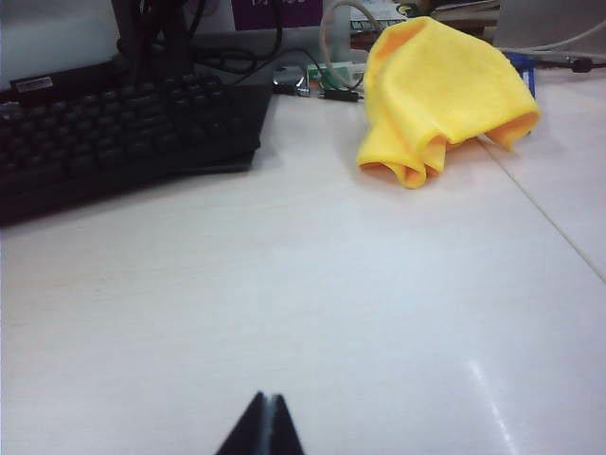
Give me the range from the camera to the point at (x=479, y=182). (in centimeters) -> Around 38.2 centimeters
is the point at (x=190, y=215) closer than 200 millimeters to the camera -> No
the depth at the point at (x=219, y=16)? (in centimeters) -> Around 52.8 centimeters
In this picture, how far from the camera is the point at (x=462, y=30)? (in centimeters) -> Around 61.4 centimeters
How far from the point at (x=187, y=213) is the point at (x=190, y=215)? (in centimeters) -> Around 0.5 centimeters
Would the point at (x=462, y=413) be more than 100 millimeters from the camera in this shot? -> Yes
